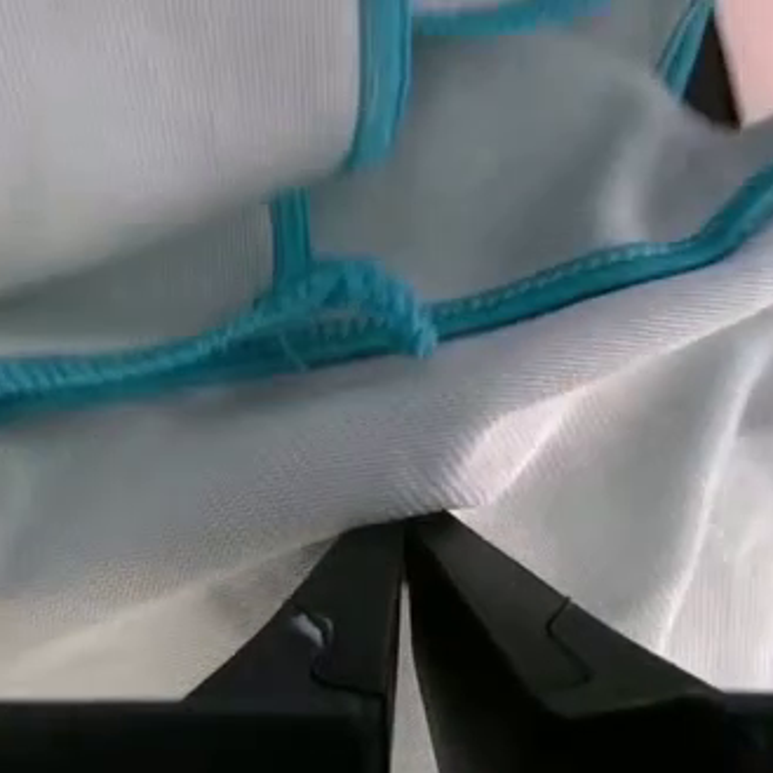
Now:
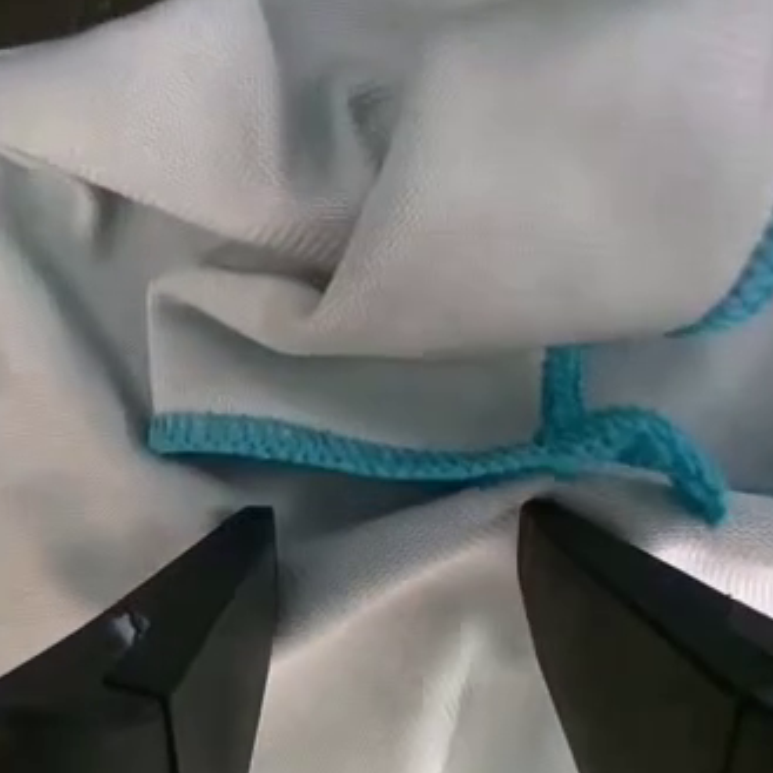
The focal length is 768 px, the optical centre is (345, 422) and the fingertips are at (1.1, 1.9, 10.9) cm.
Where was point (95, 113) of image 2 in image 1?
out of view
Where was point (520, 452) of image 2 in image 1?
[238, 320]
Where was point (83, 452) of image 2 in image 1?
out of view
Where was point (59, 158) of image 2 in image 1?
out of view
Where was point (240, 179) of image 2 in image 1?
out of view
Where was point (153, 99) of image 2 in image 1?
out of view
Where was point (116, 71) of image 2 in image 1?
out of view
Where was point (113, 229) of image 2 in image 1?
out of view
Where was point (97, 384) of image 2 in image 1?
out of view
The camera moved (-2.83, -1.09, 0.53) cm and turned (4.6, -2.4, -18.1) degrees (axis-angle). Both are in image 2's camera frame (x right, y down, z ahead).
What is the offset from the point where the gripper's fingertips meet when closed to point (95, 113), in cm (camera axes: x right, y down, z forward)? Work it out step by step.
Match in image 1: out of view, so can't triangulate
Depth ≈ 9.7 cm
Right of the camera = (x - centre x) × depth / focal length = (95 - 345) × 9.7 / 768 = -3.2 cm
Down from the camera = (y - centre y) × depth / focal length = (113 - 422) × 9.7 / 768 = -3.9 cm
From the fingertips = (right, down, depth) - fingertips = (-3.2, -3.9, 9.7) - (1.1, 1.9, 10.9) = (-4.3, -5.8, -1.2) cm
Between the fingers? no
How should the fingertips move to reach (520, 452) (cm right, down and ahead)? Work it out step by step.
Match in image 1: (238, 320)
Lens distortion: small
Without the rotation = (238, 320) rotated by (-4.6, 2.4, 18.1) degrees = (298, 359)
Disparity in x = 298 - 520 = -222 px
Pixels from centre = 298 - 345 = -47 px
Depth = (focal length × move right - pixels from centre × move ahead) / disparity = (768 × (-2.83) - (-47) × 0.53) / (-222) = (-2173.44 - (-24.91)) / (-222) = -2148.53 / (-222) = 9.7 cm
Right of the camera = (x - centre x) × depth / focal length = (520 - 345) × 9.7 / 768 = 2.2 cm
Down from the camera = (y - centre y) × depth / focal length = (452 - 422) × 9.7 / 768 = 0.4 cm
From the fingertips = (right, down, depth) - fingertips = (2.2, 0.4, 9.7) - (1.1, 1.9, 10.9) = (1.1, -1.5, -1.2) cm
Between the fingers? no
